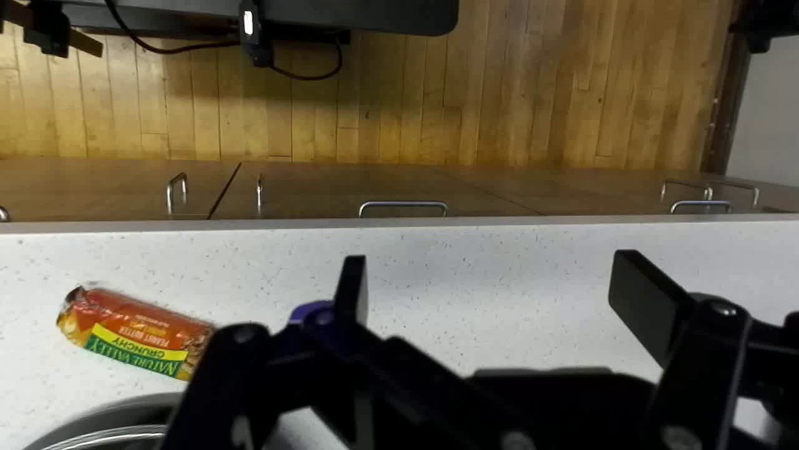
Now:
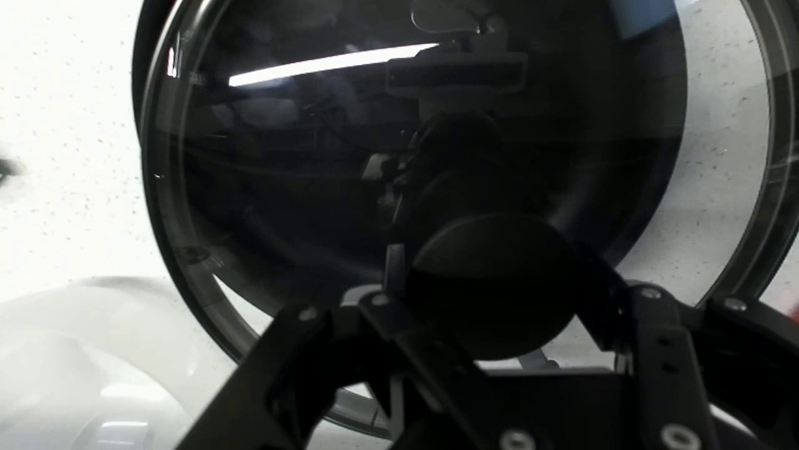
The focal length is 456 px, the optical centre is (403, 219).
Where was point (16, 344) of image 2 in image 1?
out of view
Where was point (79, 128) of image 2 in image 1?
out of view
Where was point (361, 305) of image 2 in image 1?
on the gripper
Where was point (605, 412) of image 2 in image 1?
on the gripper
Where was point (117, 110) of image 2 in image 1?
out of view
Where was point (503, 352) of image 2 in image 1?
out of view
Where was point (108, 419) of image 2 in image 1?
out of view
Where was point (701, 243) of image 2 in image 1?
out of view
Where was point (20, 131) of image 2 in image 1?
out of view
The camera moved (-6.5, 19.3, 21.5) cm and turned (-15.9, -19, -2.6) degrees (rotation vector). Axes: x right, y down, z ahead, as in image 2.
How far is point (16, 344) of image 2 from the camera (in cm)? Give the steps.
Same point in image 1: out of view, so can't triangulate
Depth by eye: about 36.7 cm
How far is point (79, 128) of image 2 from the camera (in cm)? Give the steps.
Same point in image 1: out of view, so can't triangulate
Depth by eye: about 30.6 cm
